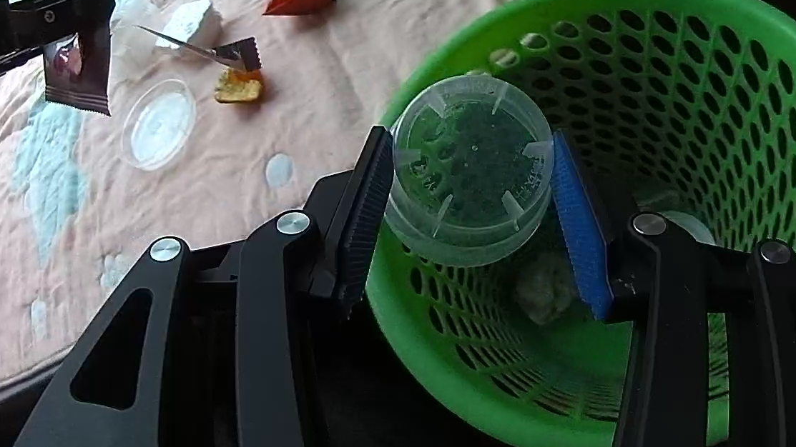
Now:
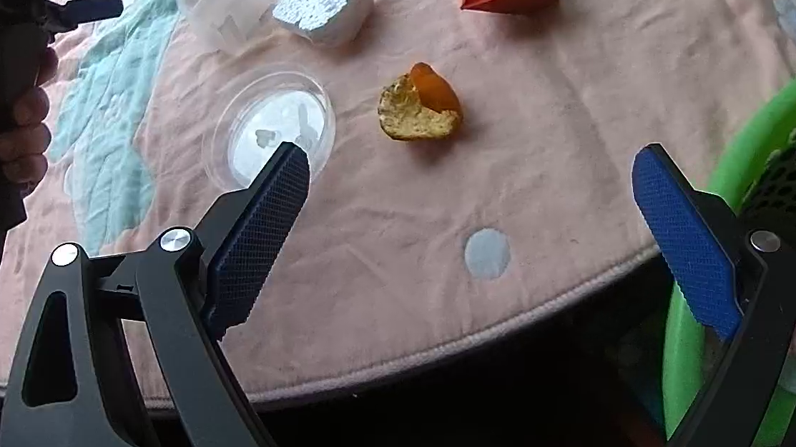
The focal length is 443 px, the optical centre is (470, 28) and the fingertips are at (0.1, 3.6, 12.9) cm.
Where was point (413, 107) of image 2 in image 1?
[235, 84]
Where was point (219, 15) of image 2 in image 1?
[122, 49]
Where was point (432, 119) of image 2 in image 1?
[245, 89]
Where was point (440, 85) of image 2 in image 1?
[248, 66]
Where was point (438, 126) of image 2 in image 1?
[249, 93]
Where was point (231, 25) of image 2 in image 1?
[130, 57]
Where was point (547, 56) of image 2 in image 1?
[323, 37]
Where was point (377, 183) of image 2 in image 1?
[218, 139]
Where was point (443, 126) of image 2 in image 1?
[252, 93]
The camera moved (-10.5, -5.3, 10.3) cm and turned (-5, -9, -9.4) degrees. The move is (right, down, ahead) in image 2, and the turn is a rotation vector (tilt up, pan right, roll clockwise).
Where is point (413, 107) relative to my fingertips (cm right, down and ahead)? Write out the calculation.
In image 1: (235, 84)
Lens distortion: too large to triangulate
Estimated depth ≈ 23.4 cm
Right of the camera ≈ -3.1 cm
Down from the camera ≈ 4.3 cm
Offset = (right, down, depth) − fingertips = (-3.1, 4.3, 23.4) − (0.1, 3.6, 12.9) = (-3.2, 0.7, 10.5) cm
Between the fingers? no
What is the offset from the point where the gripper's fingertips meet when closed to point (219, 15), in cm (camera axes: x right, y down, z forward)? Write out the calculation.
In image 1: (122, 49)
Lens distortion: too large to triangulate
Estimated depth ≈ 28.1 cm
Right of the camera ≈ -18.0 cm
Down from the camera ≈ -0.9 cm
Offset = (right, down, depth) − fingertips = (-18.0, -0.9, 28.1) − (0.1, 3.6, 12.9) = (-18.1, -4.5, 15.2) cm
Between the fingers? no
